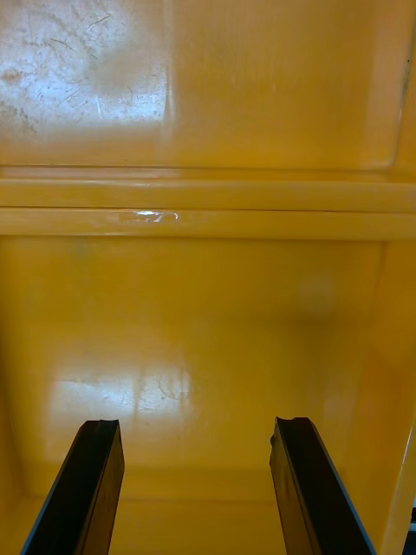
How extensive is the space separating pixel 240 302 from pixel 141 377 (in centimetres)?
10.5

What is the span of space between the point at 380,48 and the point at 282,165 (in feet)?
0.295

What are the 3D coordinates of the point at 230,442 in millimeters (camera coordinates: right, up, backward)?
(28, -155, -303)

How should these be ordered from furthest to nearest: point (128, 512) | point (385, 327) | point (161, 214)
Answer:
point (128, 512)
point (385, 327)
point (161, 214)

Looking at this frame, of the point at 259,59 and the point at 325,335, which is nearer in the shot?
the point at 259,59

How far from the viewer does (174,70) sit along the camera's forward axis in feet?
0.709

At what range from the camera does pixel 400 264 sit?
0.756ft

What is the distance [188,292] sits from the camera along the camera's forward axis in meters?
0.260

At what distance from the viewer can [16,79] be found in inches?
8.61

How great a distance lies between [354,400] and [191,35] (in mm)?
301

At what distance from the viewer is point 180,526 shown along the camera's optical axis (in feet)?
1.014

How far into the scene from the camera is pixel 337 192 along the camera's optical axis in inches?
6.85

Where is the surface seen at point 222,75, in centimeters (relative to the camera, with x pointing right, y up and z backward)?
(1.4, 12.4, -21.6)

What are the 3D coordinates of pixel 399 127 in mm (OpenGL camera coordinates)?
(132, 94, -223)

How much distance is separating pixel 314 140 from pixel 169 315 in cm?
16.3

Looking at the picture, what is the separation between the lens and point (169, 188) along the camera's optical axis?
0.176m

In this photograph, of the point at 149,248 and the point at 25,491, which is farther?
the point at 25,491

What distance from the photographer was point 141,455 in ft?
1.016

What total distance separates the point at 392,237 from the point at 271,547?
0.940 ft

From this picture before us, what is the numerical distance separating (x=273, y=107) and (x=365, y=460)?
0.920 ft

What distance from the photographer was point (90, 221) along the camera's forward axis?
0.595 feet

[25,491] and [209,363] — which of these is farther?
[25,491]

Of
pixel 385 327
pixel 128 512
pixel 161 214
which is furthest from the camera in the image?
pixel 128 512
